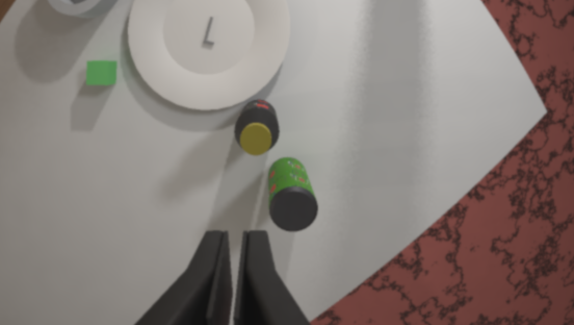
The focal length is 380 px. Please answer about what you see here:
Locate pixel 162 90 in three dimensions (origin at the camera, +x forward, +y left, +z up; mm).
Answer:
(476, 164, 96)

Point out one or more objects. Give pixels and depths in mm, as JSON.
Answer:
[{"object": "bottle", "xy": [257, 132], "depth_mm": 358}, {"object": "plate", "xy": [234, 29], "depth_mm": 471}, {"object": "hex key", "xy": [207, 32], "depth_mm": 466}, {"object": "can", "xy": [291, 196], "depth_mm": 397}, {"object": "block", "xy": [101, 72], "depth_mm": 447}]

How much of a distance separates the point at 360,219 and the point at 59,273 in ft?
1.690

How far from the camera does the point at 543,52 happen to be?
1.292 m

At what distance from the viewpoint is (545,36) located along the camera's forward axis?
4.183ft

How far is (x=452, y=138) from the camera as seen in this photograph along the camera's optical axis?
53.0cm

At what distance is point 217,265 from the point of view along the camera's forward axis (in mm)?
89

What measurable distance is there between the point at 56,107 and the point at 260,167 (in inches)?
12.54

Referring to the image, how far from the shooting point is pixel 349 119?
515 mm

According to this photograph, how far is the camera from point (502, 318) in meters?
1.635

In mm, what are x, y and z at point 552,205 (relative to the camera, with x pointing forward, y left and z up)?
(1480, -1261, -195)

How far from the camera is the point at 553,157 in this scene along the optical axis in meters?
1.417

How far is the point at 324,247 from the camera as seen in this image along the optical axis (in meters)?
0.564
